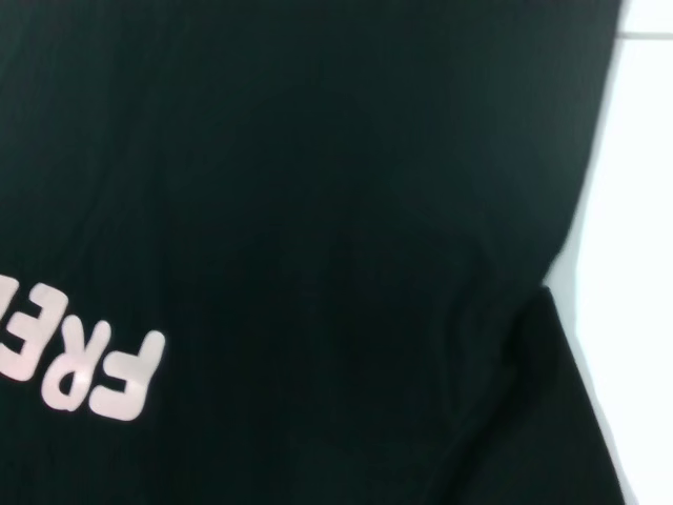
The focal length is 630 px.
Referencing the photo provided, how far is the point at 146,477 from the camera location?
0.305 meters

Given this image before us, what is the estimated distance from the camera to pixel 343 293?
310 millimetres

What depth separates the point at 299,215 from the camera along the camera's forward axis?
1.108 ft

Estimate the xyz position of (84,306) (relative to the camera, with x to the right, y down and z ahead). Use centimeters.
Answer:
(-14.5, 2.9, 36.1)

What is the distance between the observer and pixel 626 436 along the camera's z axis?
0.247 m

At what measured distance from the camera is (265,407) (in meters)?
0.299

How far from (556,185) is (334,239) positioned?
0.109m

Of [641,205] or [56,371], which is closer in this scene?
[641,205]

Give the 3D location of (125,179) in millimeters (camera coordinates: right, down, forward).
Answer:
(-132, -46, 391)

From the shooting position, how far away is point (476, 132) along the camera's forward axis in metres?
0.323

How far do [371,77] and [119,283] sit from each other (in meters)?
0.183

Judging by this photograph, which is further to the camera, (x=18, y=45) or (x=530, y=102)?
(x=18, y=45)

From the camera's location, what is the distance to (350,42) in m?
0.377

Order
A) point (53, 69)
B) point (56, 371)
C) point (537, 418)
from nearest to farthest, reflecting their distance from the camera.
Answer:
1. point (537, 418)
2. point (56, 371)
3. point (53, 69)

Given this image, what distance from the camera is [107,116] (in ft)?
1.376

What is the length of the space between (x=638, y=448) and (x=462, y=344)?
7.8cm

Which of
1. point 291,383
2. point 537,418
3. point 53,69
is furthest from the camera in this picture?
point 53,69

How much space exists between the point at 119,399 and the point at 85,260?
3.64 inches

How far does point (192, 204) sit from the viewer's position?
36.5 cm

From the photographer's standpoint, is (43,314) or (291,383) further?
(43,314)

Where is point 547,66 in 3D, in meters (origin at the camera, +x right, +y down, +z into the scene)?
(0.104, -0.095, 0.326)

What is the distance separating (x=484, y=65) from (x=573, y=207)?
9.7cm

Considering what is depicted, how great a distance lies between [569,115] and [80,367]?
0.928 ft
